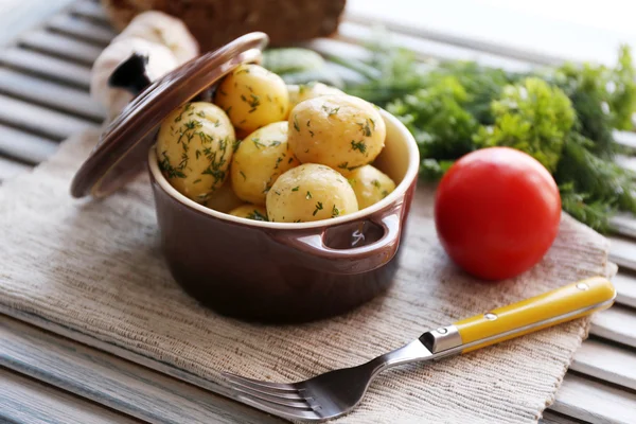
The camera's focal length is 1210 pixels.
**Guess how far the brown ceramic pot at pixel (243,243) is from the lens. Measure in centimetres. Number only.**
55.9

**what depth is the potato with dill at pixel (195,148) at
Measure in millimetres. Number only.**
576

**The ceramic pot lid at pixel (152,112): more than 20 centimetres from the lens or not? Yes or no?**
Yes

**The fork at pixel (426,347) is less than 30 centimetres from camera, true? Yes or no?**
No

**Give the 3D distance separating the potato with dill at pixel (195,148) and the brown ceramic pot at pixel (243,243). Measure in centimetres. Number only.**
5.4

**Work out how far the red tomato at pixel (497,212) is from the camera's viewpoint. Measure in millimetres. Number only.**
603

